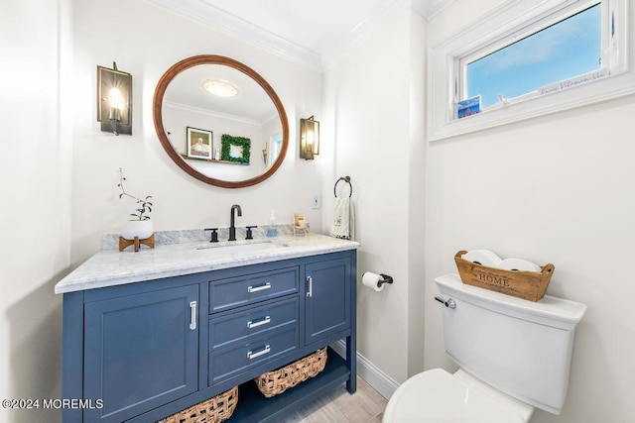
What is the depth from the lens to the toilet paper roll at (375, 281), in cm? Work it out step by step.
Edge pixels: (362, 277), (384, 285)
True size parallel to the image plane ≈ 15.4 cm
Size in the image = √((384 − 362)² + (285 − 277)²) = 23 px
Focal length ≈ 230 px
Depth = focal length × true size ÷ size in the image = 230 × 15.4 ÷ 23 = 154.0 cm
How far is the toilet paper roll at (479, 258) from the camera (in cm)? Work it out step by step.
Edge pixels: (465, 252), (501, 262)
True size parallel to the image plane ≈ 19.1 cm
Size in the image = √((501 − 465)² + (262 − 252)²) = 37 px
Depth = focal length × true size ÷ size in the image = 230 × 19.1 ÷ 37 = 118.7 cm
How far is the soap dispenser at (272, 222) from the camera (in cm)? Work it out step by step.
Edge pixels: (272, 210), (271, 237)
True size parallel to the image plane ≈ 21.6 cm
Size in the image = √((272 − 271)² + (237 − 210)²) = 27 px
Depth = focal length × true size ÷ size in the image = 230 × 21.6 ÷ 27 = 184.0 cm
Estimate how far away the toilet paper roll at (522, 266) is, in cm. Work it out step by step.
Edge pixels: (498, 265), (541, 268)
True size parallel to the image plane ≈ 19.5 cm
Size in the image = √((541 − 498)² + (268 − 265)²) = 43 px
Depth = focal length × true size ÷ size in the image = 230 × 19.5 ÷ 43 = 104.3 cm
